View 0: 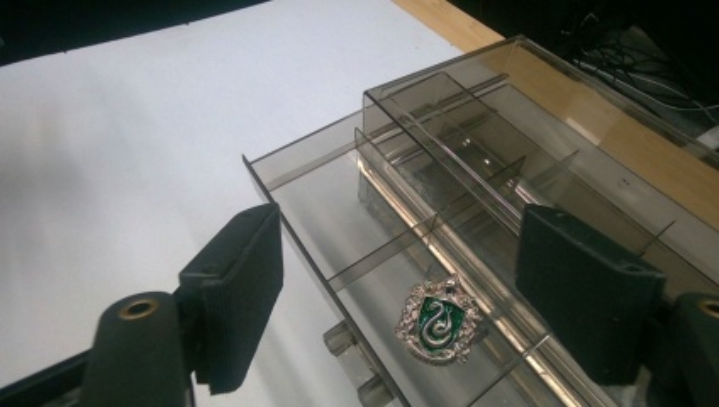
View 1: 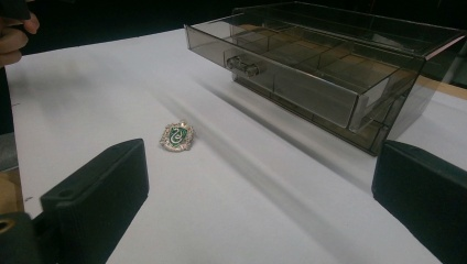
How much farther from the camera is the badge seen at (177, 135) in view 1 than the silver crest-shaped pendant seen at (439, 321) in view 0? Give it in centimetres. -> 9.5 cm
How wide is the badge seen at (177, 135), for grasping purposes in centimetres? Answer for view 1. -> 3.3 cm
